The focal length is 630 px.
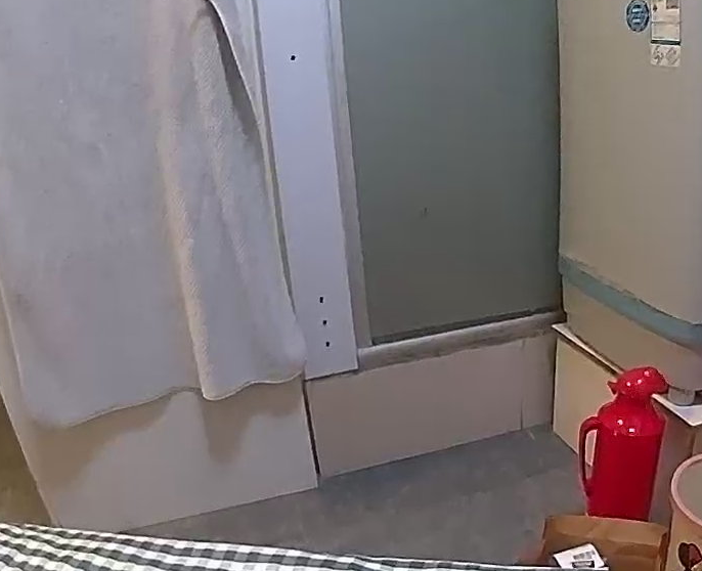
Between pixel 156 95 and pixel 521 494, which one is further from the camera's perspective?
pixel 521 494

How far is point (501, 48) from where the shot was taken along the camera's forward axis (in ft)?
3.99

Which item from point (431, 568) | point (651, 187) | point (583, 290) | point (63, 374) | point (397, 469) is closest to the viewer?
point (431, 568)

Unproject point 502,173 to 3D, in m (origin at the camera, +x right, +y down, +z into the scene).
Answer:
(0.312, -0.243, 1.296)

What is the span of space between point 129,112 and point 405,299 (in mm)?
677

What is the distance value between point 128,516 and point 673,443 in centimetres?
112.8

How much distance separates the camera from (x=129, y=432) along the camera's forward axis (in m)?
1.21

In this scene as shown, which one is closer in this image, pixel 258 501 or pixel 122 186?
pixel 122 186

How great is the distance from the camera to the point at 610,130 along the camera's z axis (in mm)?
1064

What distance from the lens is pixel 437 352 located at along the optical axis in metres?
1.37

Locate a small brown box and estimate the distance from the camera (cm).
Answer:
(594, 551), 74.2 cm

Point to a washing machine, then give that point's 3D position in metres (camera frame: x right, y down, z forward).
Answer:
[696, 141], at (0.514, -0.244, 0.852)

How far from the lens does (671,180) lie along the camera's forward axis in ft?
3.04

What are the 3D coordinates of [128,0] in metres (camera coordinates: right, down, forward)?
(-0.378, -0.501, 0.960)

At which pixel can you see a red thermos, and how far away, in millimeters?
(626, 443), 941 millimeters

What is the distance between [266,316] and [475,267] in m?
0.47

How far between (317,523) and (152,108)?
2.859ft

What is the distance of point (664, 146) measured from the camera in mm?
925

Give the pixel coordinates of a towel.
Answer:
(123, 141)

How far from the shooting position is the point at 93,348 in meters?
1.10

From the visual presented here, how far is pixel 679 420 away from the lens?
3.191 ft
